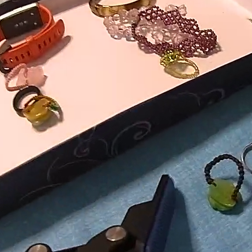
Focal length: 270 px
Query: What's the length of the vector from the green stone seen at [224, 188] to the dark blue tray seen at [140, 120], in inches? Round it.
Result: 2
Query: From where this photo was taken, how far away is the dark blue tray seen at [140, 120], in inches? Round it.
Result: 5
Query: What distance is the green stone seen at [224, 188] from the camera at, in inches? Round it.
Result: 5
